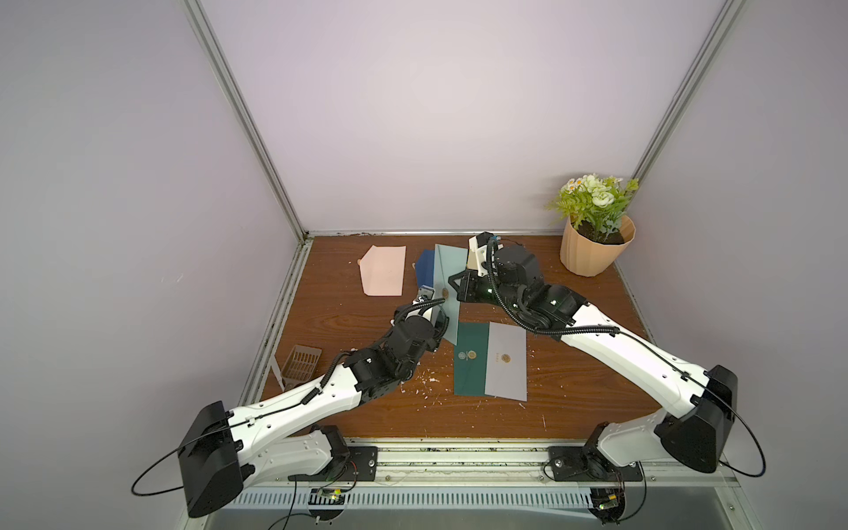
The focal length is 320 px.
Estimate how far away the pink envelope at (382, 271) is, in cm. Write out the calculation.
Real size ≈ 15.4 cm
Edge pixels: (360, 271), (404, 271)
Size in the image = 404 - 360 = 44 px
Depth = focal length · real size / size in the image = 320 · 15.4 / 44 = 112.0 cm
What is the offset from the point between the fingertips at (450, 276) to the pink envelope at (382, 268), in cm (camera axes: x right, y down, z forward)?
-22.0, -1.0, 40.1
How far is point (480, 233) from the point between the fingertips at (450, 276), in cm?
12.6
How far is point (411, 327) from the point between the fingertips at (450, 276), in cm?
19.8
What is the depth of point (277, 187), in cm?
107.4
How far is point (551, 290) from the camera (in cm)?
54.9
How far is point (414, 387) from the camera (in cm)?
86.7
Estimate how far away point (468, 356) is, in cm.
91.9
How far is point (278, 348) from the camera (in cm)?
95.2
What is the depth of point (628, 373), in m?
0.464
